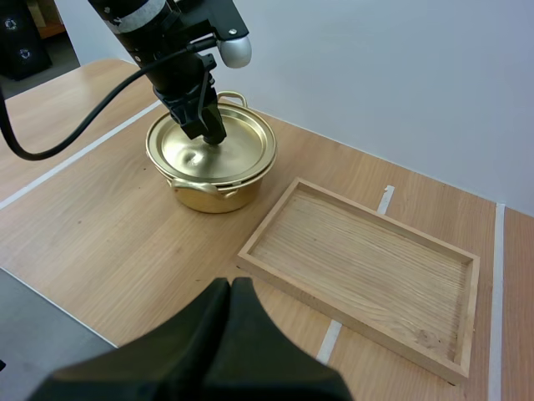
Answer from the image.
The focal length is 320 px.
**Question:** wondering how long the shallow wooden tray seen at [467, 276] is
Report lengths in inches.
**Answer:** 10.2 inches.

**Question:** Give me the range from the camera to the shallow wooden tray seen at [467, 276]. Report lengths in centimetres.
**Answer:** 39.1 centimetres.

